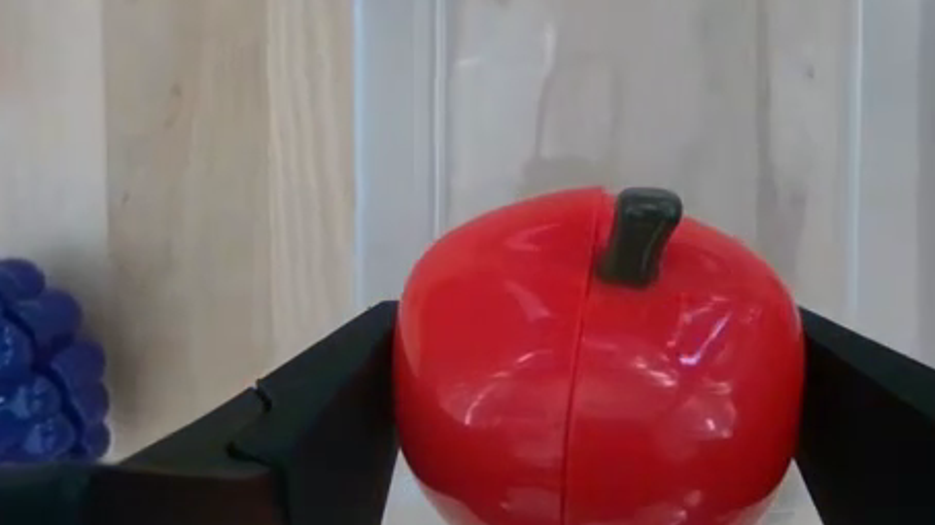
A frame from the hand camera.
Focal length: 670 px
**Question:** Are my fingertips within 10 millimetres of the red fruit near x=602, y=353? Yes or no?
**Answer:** No

